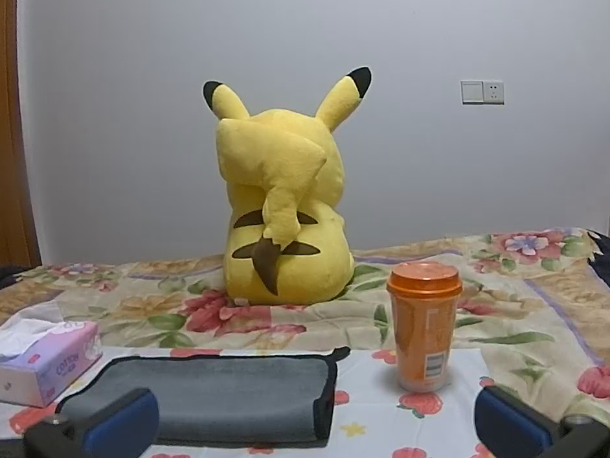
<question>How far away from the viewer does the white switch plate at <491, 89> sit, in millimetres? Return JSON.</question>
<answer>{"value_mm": 1674}</answer>
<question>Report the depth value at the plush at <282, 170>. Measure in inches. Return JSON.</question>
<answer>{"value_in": 31.1}</answer>
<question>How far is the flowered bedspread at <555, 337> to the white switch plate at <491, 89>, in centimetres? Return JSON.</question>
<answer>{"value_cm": 135.4}</answer>
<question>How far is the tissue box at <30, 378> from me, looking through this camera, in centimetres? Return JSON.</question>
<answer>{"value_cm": 49.8}</answer>
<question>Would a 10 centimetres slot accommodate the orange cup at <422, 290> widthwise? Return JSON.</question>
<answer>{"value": true}</answer>
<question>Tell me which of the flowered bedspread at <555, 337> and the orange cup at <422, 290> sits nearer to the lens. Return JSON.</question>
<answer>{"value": "orange cup"}</answer>
